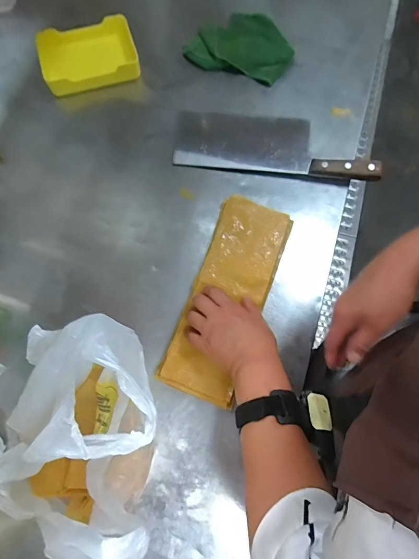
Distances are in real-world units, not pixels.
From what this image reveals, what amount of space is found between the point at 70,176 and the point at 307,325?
0.46 meters

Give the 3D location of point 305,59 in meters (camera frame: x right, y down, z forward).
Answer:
(0.190, -0.434, 0.653)

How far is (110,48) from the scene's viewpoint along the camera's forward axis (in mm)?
602

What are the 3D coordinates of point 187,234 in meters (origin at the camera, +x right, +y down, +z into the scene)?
(-0.035, -0.072, 0.531)

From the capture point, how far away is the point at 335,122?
60.6 cm

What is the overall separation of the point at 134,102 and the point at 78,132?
0.398 ft

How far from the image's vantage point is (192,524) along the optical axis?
1.345 feet

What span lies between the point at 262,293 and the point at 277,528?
29.4 cm

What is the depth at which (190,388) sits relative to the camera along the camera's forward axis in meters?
0.44

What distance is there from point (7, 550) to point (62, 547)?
0.25 meters

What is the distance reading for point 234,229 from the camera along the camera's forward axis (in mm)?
514

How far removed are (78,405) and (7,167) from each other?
42.5cm

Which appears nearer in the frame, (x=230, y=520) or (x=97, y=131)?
(x=230, y=520)

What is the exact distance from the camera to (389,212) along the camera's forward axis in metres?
1.41

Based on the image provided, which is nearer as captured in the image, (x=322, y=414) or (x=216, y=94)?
(x=322, y=414)

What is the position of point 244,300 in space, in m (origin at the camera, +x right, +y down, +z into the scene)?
(0.051, 0.031, 0.480)

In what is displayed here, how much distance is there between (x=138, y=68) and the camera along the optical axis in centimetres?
62.1

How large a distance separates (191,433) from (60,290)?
288 mm

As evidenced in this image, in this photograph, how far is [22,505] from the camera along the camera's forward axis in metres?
0.32

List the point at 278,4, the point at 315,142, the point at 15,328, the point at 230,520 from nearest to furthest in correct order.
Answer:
the point at 230,520
the point at 15,328
the point at 315,142
the point at 278,4

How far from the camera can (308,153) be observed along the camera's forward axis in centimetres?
57.0

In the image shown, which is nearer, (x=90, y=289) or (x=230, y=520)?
(x=230, y=520)

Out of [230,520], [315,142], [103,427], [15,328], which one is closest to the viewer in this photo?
[103,427]
